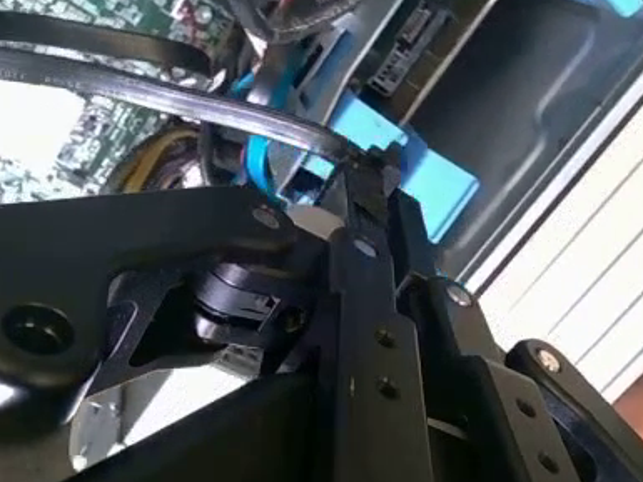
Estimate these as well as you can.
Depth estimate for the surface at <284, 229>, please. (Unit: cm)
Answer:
11.2
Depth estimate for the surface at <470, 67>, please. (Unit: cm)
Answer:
28.7
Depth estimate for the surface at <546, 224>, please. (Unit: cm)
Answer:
40.9
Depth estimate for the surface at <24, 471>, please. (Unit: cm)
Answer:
6.5
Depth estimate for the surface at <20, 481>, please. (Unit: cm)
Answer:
6.5
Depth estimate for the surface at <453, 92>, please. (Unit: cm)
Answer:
28.9
